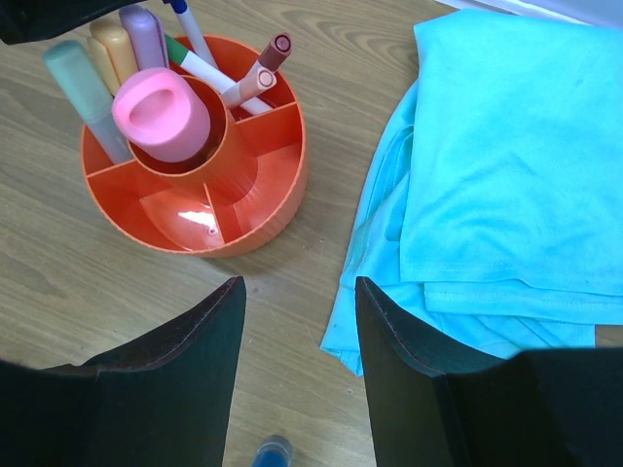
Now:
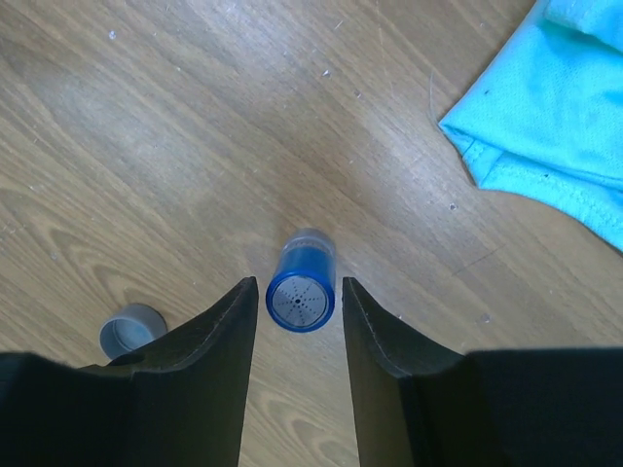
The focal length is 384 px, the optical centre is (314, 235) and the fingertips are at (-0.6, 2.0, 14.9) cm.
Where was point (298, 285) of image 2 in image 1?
out of view
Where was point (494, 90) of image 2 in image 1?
[339, 323]
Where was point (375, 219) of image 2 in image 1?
[307, 415]
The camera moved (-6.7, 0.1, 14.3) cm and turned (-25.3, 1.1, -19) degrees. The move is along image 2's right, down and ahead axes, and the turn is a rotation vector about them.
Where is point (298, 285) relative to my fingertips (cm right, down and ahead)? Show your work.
In image 1: out of view, so can't triangulate
Depth ~ 14.7 cm
Right of the camera = (x - centre x) * depth / focal length = (298 - 314) * 14.7 / 384 = -0.6 cm
Down from the camera = (y - centre y) * depth / focal length = (285 - 235) * 14.7 / 384 = 1.9 cm
Offset = (right, down, depth) - fingertips = (-0.6, 1.9, 14.7) - (-0.6, 2.0, 14.9) = (0.0, -0.1, -0.2) cm
Between the fingers? yes
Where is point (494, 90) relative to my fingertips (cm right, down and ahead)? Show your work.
In image 1: (339, 323)
Lens distortion: small
Without the rotation = (339, 323) rotated by (25.3, -1.1, 19) degrees = (330, 156)
Shift in x = 330 - 494 = -164 px
Pixels from centre = 330 - 314 = 16 px
Depth = (focal length * move right - pixels from centre * move ahead) / shift = (384 * (-6.7) - 16 * 14.3) / (-164) = (-2572.8 - 228.8) / (-164) = -2801.6 / (-164) = 17.1 cm
Right of the camera ~ 8.2 cm
Down from the camera ~ -6.5 cm
Offset = (right, down, depth) - fingertips = (8.2, -6.5, 17.1) - (-0.6, 2.0, 14.9) = (8.8, -8.5, 2.2) cm
Between the fingers? no
